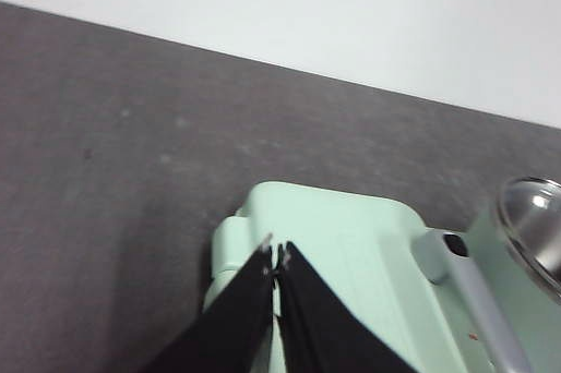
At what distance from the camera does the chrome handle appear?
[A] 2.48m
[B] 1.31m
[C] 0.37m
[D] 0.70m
[C] 0.37m
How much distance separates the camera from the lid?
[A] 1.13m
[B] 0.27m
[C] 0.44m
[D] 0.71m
[C] 0.44m
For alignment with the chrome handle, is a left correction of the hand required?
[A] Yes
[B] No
[B] No
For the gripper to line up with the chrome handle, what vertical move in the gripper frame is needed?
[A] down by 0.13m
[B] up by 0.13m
[A] down by 0.13m
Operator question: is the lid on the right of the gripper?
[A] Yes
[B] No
[A] Yes
